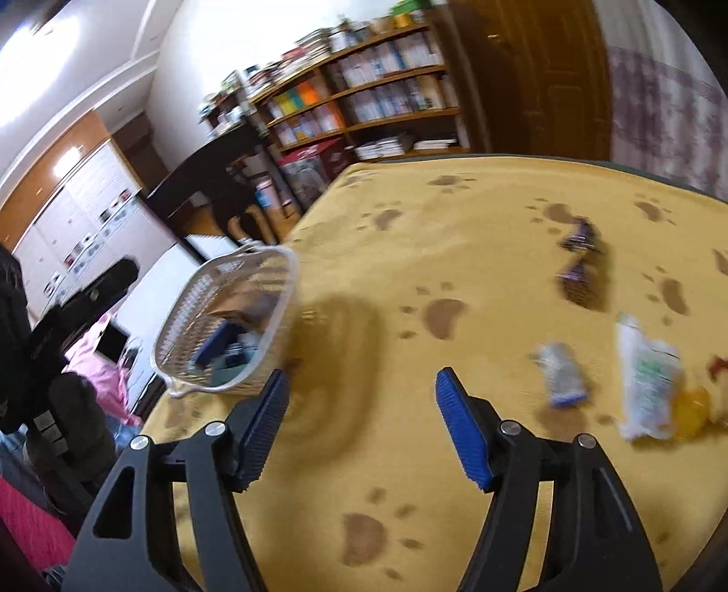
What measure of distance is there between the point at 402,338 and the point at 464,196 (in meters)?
0.218

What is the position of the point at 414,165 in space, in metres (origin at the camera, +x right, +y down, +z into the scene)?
(0.089, -0.230, 0.433)

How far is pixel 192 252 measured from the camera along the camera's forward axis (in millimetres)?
624

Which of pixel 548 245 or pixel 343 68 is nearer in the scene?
pixel 548 245

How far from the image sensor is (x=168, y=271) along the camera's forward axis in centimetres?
173.8

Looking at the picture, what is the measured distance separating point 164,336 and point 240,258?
0.128 meters

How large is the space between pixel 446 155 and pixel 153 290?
6.865 ft

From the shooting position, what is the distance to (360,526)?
152 millimetres

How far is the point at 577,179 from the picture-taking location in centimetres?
27.5

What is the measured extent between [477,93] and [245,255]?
160.7 cm

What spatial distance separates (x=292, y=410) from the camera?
0.765 ft

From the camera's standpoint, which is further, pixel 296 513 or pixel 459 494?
pixel 296 513

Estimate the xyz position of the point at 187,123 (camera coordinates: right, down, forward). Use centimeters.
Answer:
(-248.8, -250.3, 280.4)

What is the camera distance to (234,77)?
5.938 ft

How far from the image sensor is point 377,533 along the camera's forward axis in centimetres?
14.5

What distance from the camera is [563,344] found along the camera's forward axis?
17.7cm

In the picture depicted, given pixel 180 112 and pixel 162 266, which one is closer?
pixel 162 266

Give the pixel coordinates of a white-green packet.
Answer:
(646, 378)
